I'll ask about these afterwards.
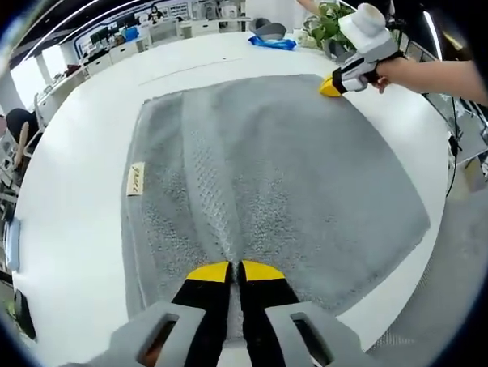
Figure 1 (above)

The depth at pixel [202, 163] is 15 cm.
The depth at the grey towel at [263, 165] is 16 cm.
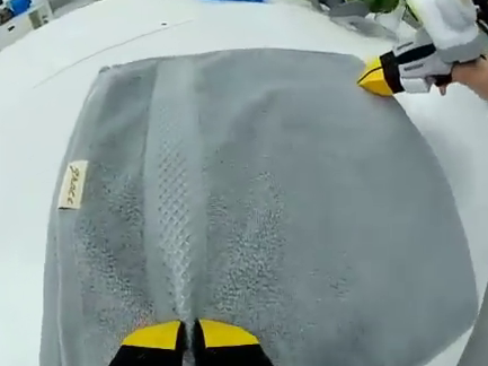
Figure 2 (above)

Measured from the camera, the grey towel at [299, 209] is 14 cm away.
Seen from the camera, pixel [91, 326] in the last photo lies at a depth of 9 cm.
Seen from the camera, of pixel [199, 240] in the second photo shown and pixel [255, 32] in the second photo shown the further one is pixel [255, 32] in the second photo shown.
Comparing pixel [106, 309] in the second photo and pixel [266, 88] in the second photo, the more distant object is pixel [266, 88] in the second photo.
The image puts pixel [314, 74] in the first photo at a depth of 31 cm.
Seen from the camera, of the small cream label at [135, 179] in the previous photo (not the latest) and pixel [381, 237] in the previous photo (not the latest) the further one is the small cream label at [135, 179] in the previous photo (not the latest).
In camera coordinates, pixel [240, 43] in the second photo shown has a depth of 29 cm.
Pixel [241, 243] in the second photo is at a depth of 13 cm.
